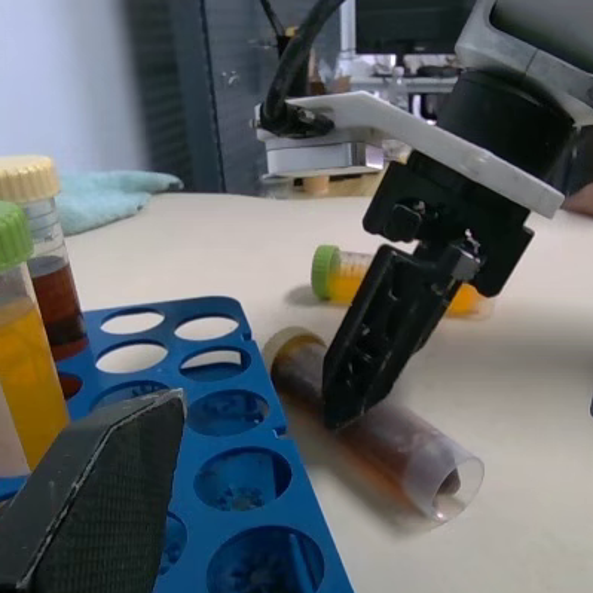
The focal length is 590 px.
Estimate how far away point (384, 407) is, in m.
0.24
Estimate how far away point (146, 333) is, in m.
0.26
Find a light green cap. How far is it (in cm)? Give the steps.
Position in the image: (327, 253)
Edge pixels: (317, 296), (330, 246)
Size in the image = √((330 − 317)² + (296 − 246)²) = 52 px
Physical size ≈ 3.5 cm
Depth = focal length × physical size ÷ size in the image = 590 × 3.5 ÷ 52 = 39.7 cm
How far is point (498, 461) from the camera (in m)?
0.23
